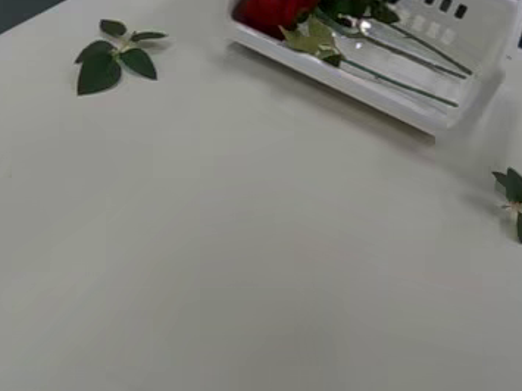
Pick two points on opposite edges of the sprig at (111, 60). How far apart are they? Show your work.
Physical span ≈ 8.9 cm
Edges: (80, 54), (155, 69)
Apparent span = √((155 − 80)² + (69 − 54)²) = 76 px
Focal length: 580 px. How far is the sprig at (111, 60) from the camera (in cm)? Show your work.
Distance = focal length × physical span ÷ apparent span = 580 × 8.9 ÷ 76 = 67.9 cm
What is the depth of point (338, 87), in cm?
73.6
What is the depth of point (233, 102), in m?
0.705
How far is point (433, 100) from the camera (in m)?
0.795
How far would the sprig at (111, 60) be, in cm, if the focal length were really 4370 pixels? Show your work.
Distance = focal length × physical span ÷ apparent span = 4370 × 8.9 ÷ 76 = 511.8 cm
